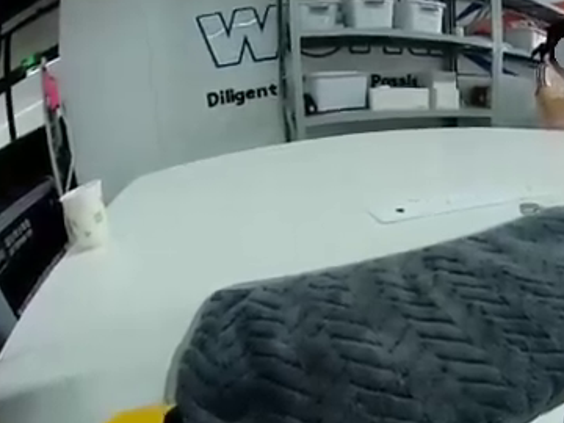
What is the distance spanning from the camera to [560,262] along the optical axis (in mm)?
198

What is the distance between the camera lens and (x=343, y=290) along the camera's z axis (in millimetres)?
225

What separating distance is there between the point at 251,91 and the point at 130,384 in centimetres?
246.5

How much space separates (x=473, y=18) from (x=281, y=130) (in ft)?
6.851

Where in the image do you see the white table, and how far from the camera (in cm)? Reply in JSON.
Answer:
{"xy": [273, 212], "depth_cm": 43.0}

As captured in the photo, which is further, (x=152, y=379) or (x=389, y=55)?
(x=389, y=55)

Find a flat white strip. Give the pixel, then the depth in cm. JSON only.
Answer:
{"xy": [451, 209], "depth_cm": 35.9}

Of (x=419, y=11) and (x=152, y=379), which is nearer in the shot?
(x=152, y=379)

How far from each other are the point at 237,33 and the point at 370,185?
2285 mm

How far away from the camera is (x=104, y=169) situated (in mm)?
2310

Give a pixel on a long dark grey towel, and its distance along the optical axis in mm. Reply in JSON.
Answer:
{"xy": [445, 334], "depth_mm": 163}

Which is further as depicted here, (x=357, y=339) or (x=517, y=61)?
(x=517, y=61)

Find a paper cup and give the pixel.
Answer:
(86, 216)

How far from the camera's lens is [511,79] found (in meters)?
2.175

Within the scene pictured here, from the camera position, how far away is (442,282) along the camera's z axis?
8.27 inches

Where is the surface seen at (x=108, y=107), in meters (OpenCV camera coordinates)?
(-1.347, -0.811, 2.184)

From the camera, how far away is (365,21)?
1.787 meters

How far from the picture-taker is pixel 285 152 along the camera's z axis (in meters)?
0.807

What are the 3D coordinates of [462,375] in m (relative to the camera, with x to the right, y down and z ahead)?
(0.088, 0.082, 0.133)

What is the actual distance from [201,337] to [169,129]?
244.9 cm

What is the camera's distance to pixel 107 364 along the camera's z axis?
0.688 feet
